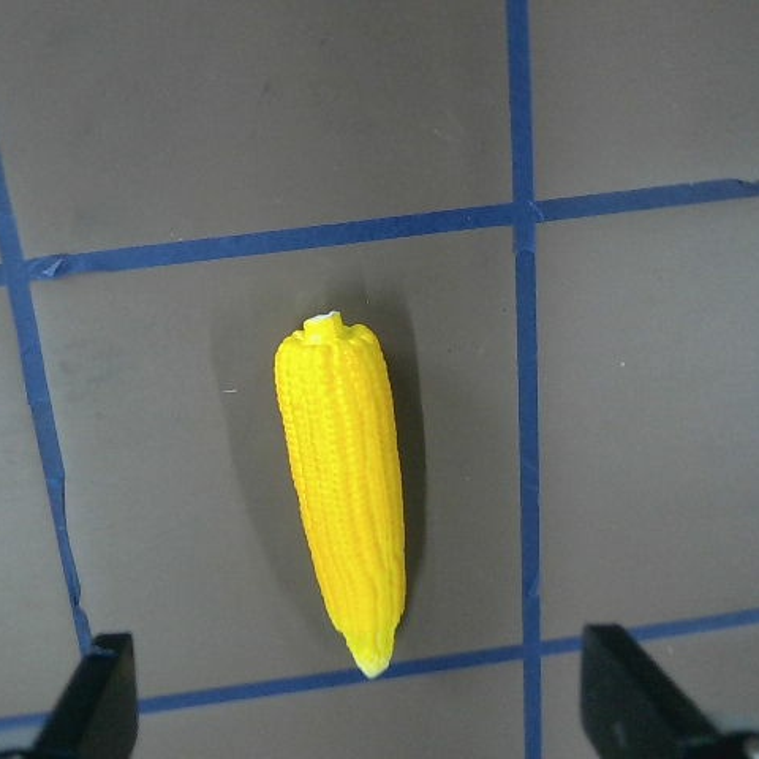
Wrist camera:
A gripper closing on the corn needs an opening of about 4.8 cm.
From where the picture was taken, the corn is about 32.7 cm away.
